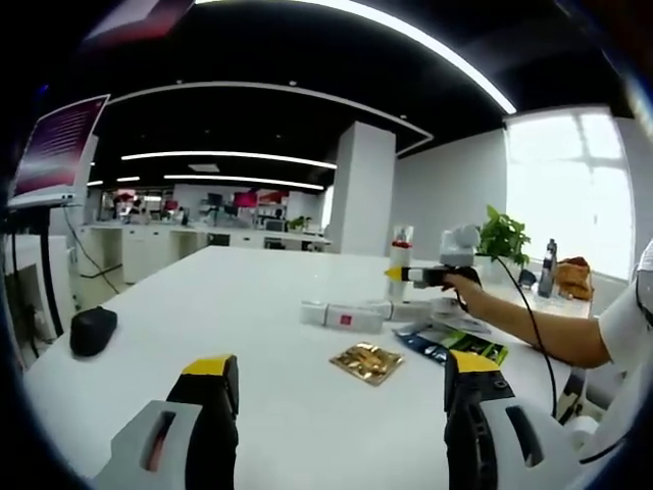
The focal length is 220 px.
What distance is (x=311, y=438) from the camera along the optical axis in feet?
0.371

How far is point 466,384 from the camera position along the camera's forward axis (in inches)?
2.72

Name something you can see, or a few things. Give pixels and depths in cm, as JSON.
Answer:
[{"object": "white table", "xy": [245, 296], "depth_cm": 38.6}, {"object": "gold sachet", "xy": [365, 361], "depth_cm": 22.0}]

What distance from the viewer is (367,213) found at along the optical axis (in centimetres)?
307.3

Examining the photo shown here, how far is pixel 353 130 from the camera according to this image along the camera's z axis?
9.488ft

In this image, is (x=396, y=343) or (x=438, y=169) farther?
(x=438, y=169)

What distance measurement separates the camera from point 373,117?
279.4 cm

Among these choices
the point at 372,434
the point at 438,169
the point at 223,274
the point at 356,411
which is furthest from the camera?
the point at 438,169

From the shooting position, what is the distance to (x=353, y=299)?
1.489 feet

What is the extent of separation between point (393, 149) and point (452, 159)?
95.8cm

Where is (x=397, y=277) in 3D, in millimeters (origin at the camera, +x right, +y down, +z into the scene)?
(122, 40, 424)

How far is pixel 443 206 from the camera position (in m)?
2.956

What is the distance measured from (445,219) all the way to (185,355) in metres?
3.334

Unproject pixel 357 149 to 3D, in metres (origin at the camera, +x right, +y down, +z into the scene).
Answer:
(0.305, -1.576, 2.877)

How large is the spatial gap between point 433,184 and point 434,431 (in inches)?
144.64

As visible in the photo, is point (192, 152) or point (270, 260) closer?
point (270, 260)

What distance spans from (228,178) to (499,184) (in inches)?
217.27

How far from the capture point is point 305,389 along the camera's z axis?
0.555ft
